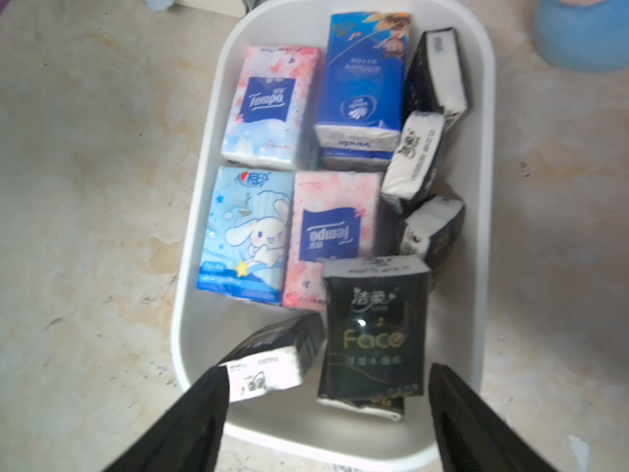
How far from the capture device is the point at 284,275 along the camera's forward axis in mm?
147

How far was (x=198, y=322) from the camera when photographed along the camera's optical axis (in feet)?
0.519

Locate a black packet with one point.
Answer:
(374, 330)

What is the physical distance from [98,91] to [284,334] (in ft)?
0.953

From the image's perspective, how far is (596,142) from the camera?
0.608 feet

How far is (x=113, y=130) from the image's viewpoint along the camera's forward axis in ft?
0.825

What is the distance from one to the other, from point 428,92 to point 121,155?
264mm

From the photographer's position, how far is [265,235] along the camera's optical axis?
0.149 m

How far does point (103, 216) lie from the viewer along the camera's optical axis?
9.52 inches

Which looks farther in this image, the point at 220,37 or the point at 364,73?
the point at 220,37

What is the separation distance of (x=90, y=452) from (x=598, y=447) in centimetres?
36.5

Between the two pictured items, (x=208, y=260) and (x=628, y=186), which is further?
(x=628, y=186)

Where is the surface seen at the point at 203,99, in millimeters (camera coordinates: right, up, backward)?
(-101, 116, -240)

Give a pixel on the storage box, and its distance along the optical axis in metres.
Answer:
(484, 163), 0.131 metres

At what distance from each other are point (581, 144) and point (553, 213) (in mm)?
52

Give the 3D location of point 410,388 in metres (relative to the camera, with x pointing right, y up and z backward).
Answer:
(0.042, -0.062, -0.115)

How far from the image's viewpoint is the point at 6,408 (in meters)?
0.234

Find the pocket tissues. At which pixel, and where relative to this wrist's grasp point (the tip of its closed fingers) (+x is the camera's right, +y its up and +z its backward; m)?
(336,229), offset (0.011, 0.052, -0.047)

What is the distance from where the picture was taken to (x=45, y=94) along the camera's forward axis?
270 mm

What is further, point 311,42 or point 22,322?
point 22,322
